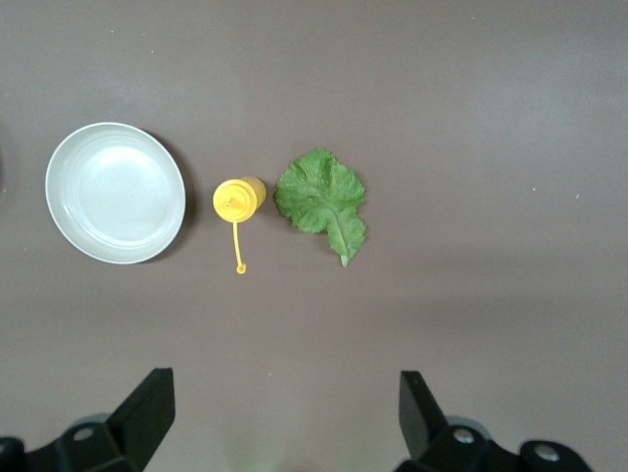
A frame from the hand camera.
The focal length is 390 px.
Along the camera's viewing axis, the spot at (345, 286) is 58.6 cm out.
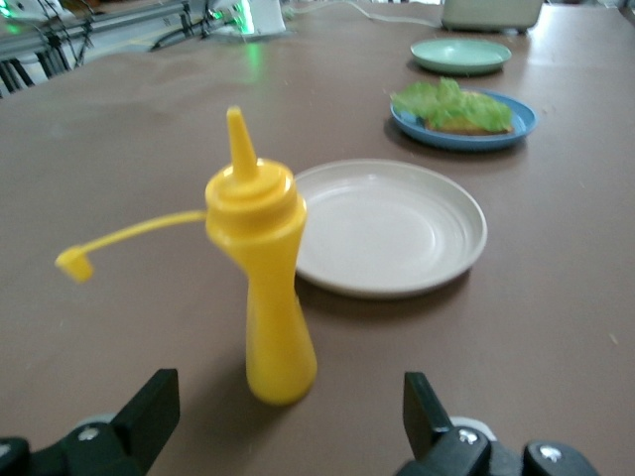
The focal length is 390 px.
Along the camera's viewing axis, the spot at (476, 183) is 43.7 cm out.
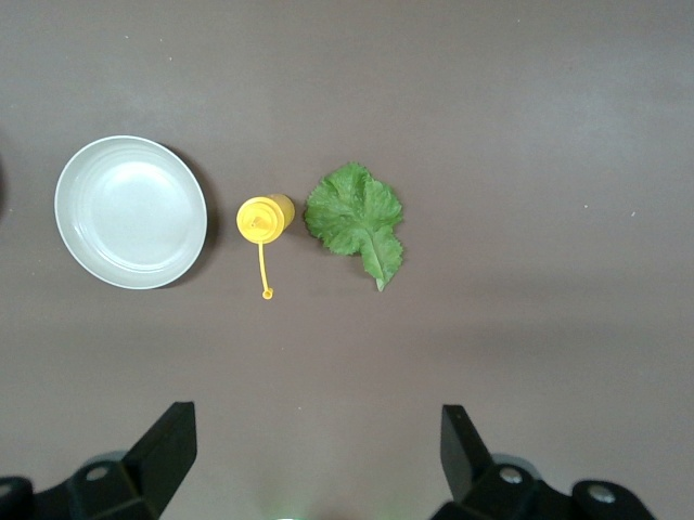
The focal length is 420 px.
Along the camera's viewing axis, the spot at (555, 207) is 55.4 cm out.
